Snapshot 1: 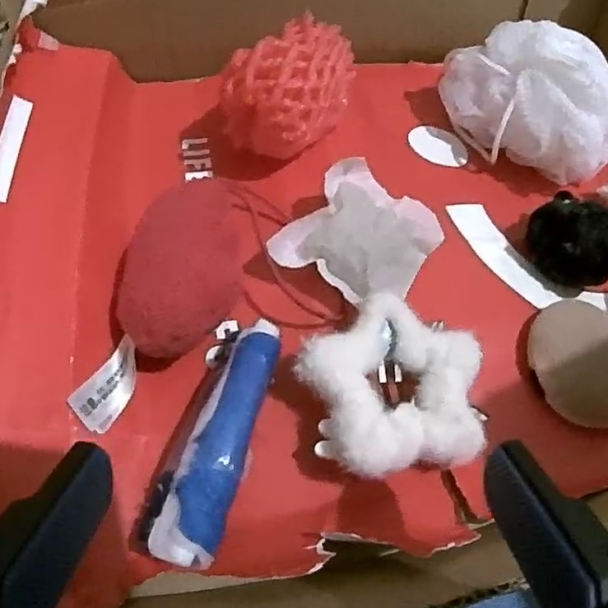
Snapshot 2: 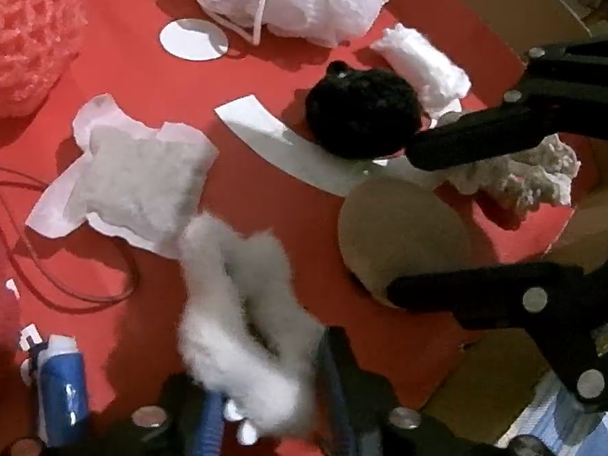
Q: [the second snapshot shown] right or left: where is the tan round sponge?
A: Right
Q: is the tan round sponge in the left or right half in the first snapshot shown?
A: Right
